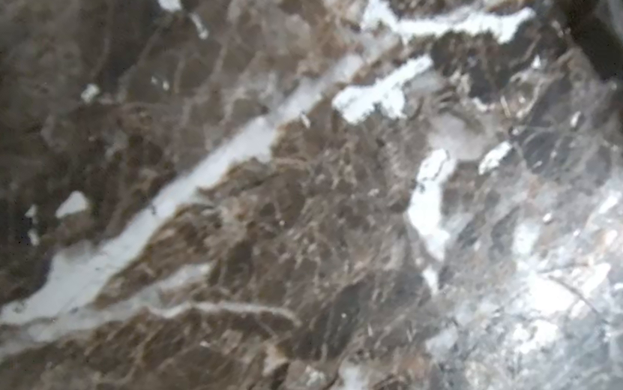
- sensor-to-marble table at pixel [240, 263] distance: 0.099 meters
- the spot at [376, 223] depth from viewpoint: 0.098 meters
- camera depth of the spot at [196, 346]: 0.099 meters
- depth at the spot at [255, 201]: 0.100 meters
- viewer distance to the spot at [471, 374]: 0.095 meters
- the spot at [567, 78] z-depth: 0.097 meters
